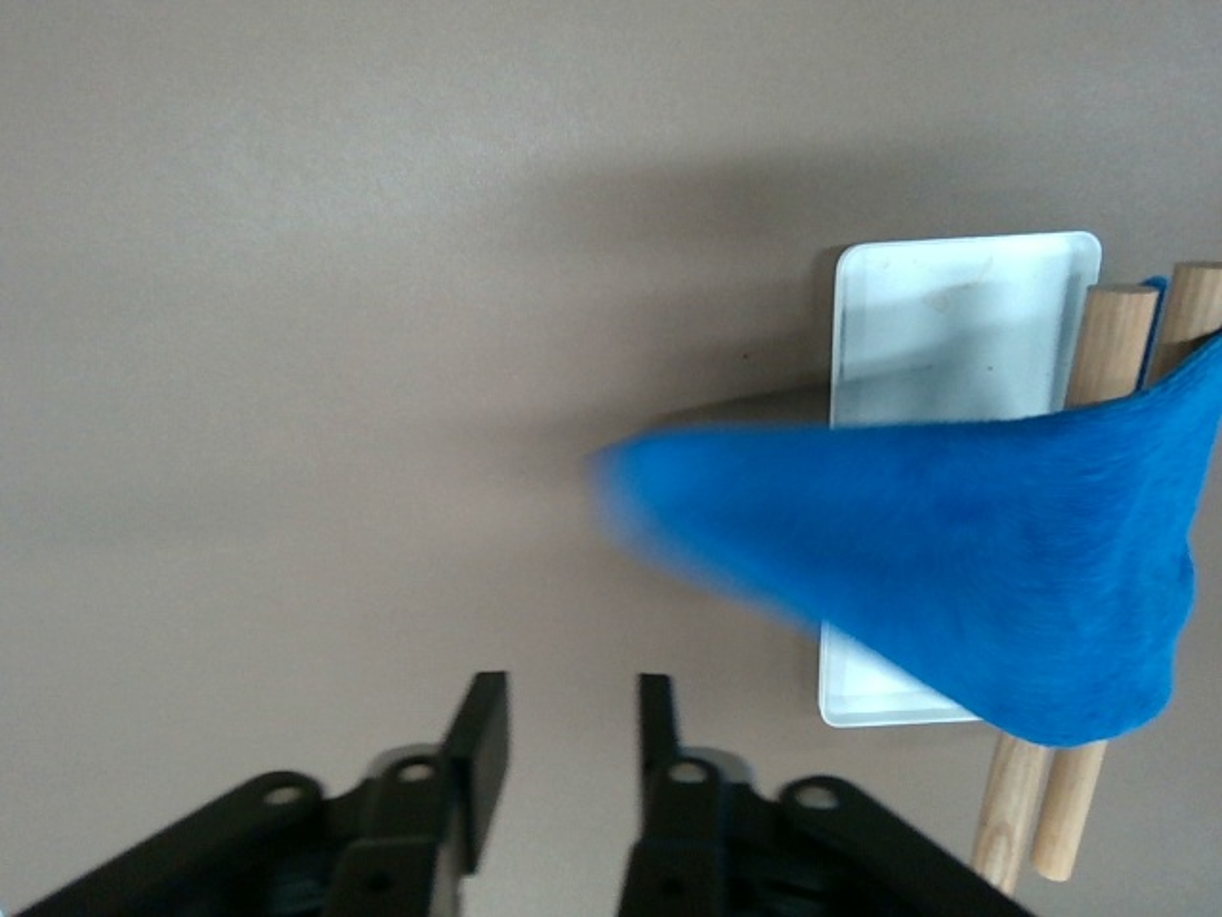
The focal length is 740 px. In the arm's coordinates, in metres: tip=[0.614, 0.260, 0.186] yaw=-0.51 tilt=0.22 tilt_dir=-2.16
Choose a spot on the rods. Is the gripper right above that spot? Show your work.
Rods: at (1108, 344)
Going straight down, the gripper lands at: (600, 473)
Offset right in the image ≈ 0.137 m
Offset up in the image ≈ 0.079 m
Image right, in the arm's axes = (cos(yaw), sin(yaw)) = (cos(-0.51), sin(-0.51)) = (0.873, -0.488)
Image up, in the arm's axes = (-sin(yaw), cos(yaw)) = (0.488, 0.873)
Move = offset right × image right + offset up × image up = 0.137 × (0.873, -0.488) + 0.079 × (0.488, 0.873) = (0.158, 0.002) m
Goal = tip + move = (0.614, 0.260) + (0.158, 0.002) = (0.772, 0.262) m
Distance to move = √(0.158² + 0.002²) = 0.158 m
Lined up (within 0.02 m)? 0.158 ≥ 0.02, so no
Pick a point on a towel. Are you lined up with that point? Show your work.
Towel: at (955, 554)
Going straight down, the gripper lands at: (600, 473)
Offset right in the image ≈ 0.114 m
Offset up in the image ≈ 0.011 m (as if seen from straight overhead; perspective puts the point's pixel below the landing spot)
Image right, in the arm's axes = (cos(yaw), sin(yaw)) = (cos(-0.51), sin(-0.51)) = (0.873, -0.488)
Image up, in the arm's axes = (-sin(yaw), cos(yaw)) = (0.488, 0.873)
Move = offset right × image right + offset up × image up = 0.114 × (0.873, -0.488) + 0.011 × (0.488, 0.873) = (0.105, -0.046) m
Goal = tip + move = (0.614, 0.260) + (0.105, -0.046) = (0.719, 0.214) m
Distance to move = √(0.105² + (-0.046)²) = 0.115 m
Lined up (within 0.02 m)? 0.115 ≥ 0.02, so no
